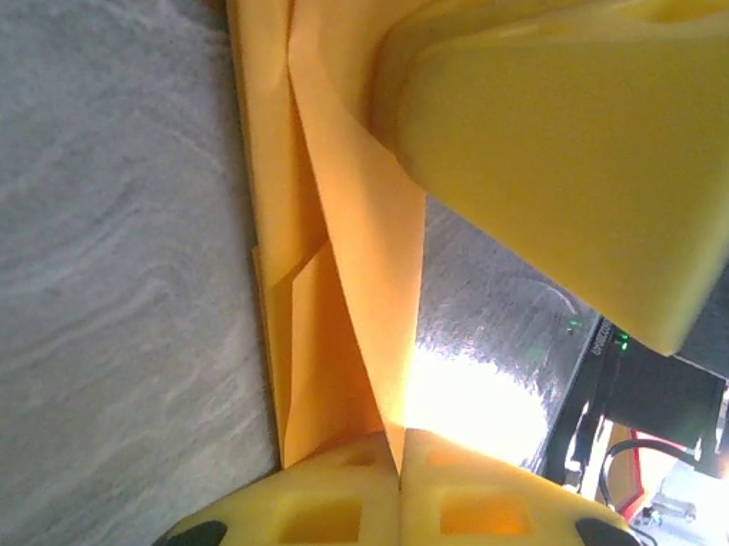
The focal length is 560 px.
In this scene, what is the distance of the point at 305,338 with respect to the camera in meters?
0.074

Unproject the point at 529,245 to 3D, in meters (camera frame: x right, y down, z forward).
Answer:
(0.018, -0.003, 0.062)

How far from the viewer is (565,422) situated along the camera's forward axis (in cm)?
30.9

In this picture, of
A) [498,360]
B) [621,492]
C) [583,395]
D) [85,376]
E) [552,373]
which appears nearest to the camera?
[85,376]

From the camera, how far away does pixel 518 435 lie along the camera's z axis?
22.2 centimetres

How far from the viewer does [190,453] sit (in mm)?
65

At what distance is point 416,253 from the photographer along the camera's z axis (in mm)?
89

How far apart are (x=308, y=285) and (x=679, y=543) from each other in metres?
4.029

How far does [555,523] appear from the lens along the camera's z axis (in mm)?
62

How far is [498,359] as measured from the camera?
16.9cm

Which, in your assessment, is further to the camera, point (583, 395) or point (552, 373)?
point (583, 395)

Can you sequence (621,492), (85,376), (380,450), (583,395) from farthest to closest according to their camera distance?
(621,492), (583,395), (380,450), (85,376)

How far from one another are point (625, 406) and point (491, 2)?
1.092 feet

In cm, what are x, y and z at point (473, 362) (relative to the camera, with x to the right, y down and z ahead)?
(2.9, 2.3, 14.8)

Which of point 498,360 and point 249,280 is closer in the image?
point 249,280

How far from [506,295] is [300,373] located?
9.8 cm

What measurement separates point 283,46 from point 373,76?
0.016 meters

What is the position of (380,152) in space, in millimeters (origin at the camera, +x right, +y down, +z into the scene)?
(2, -16, 76)

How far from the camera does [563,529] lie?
6.1 centimetres

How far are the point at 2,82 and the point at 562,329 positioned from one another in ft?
0.799

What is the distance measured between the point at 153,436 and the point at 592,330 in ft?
1.071

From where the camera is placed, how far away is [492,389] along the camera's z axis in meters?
0.170

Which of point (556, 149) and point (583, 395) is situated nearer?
point (556, 149)
